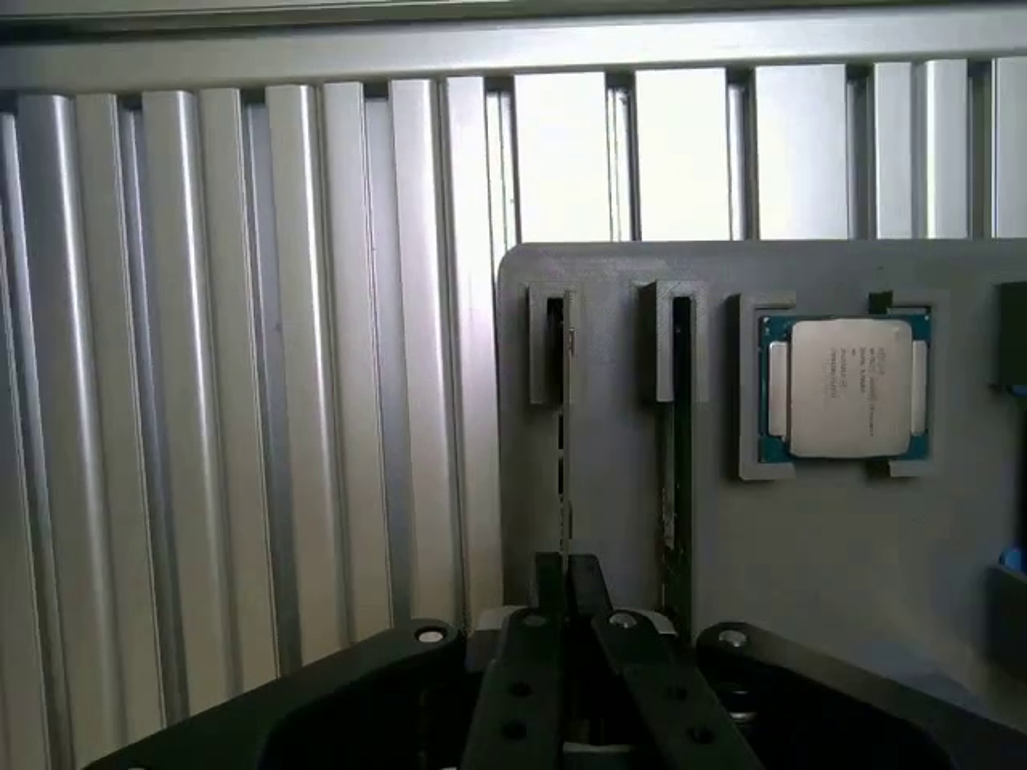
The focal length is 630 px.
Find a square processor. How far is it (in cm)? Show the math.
Position in the image: (843, 380)
Opposite edges: (761, 389), (926, 385)
Size in pixels = sqrt((926 - 761)^2 + (389 - 385)^2) = 165 px
True size ≈ 5.1 cm
Distance = focal length * true size / size in pixels = 630 * 5.1 / 165 = 19.5 cm
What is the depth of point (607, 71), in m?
0.206
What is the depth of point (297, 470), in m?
0.210
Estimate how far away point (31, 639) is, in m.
0.211
